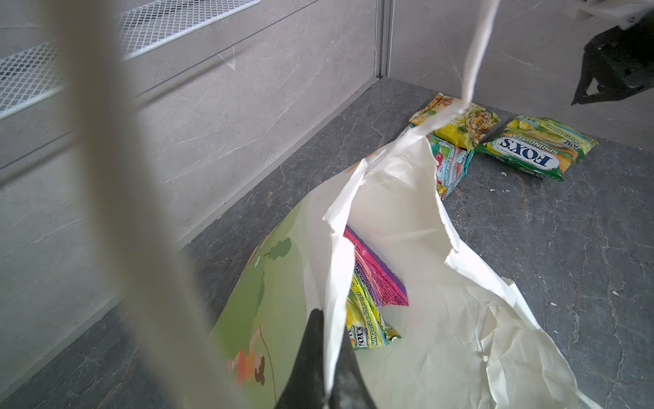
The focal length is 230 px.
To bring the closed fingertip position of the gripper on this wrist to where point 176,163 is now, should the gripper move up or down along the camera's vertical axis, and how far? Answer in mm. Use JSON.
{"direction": "up", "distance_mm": 101}

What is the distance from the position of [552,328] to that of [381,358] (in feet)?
0.722

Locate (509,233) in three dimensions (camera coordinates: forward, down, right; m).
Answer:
(0.361, 0.058, 0.288)

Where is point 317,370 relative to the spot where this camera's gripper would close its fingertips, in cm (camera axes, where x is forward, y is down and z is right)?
(-2.9, -0.4, -0.2)

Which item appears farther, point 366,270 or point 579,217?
point 579,217

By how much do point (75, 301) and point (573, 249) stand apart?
2.494 feet

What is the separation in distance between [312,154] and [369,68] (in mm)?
345

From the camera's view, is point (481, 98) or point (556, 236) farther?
point (481, 98)

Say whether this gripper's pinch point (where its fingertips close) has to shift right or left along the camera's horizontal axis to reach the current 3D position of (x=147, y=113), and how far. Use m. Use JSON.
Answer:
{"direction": "left", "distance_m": 0.259}

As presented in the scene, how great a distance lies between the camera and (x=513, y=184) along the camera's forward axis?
412 mm

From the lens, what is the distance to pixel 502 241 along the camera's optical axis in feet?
1.163

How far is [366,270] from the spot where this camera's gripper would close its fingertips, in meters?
0.161

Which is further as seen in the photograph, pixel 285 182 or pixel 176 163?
pixel 285 182

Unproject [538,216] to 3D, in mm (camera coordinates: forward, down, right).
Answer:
(371, 33, 343)

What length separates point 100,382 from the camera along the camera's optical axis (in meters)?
0.316

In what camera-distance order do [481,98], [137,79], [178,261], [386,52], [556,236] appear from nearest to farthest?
1. [137,79]
2. [556,236]
3. [178,261]
4. [481,98]
5. [386,52]

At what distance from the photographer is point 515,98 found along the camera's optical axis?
554 millimetres

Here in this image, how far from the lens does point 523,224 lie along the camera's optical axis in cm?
36.7

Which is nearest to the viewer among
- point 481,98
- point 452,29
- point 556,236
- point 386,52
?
point 556,236

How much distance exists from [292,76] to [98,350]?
54.6 cm

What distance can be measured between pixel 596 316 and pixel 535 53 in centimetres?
48.0

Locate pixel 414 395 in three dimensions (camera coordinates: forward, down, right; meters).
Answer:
(0.243, 0.200, 0.093)

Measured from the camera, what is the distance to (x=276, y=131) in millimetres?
517

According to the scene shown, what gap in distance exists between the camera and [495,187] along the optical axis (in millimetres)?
413

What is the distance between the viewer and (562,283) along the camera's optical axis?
311mm

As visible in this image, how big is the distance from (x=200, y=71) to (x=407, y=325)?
0.445 metres

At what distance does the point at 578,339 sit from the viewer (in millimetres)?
275
